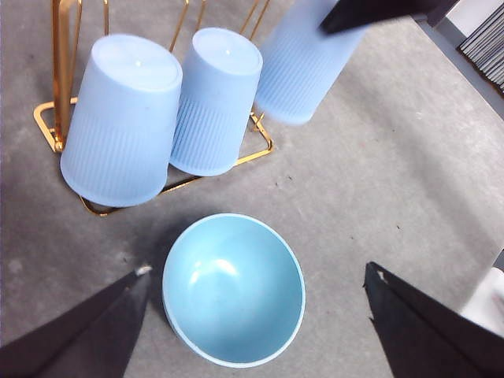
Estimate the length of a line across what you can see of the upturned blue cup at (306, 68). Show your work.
Actual span ≈ 7.3 cm
Endpoints: (264, 41), (332, 85)
Span in the image = √((332 − 264)² + (85 − 41)²) = 81 px
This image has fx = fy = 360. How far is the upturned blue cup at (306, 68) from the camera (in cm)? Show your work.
Depth = focal length × actual span ÷ span in the image = 360 × 7.3 ÷ 81 = 32.4 cm
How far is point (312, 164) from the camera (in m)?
0.474
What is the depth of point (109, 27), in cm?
44.4
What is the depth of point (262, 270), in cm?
33.3
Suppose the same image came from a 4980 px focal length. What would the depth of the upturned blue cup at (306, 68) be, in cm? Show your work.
Depth = focal length × actual span ÷ span in the image = 4980 × 7.3 ÷ 81 = 448.8 cm
